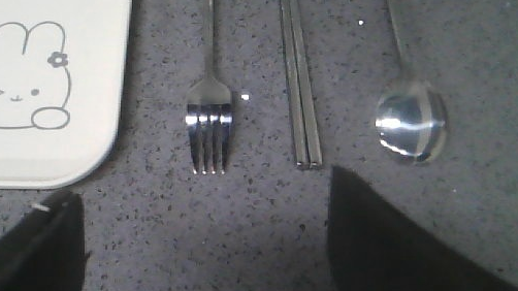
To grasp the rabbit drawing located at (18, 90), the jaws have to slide left.
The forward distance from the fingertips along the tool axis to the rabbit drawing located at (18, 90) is 16.7 cm.
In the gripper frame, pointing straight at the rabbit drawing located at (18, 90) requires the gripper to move down.
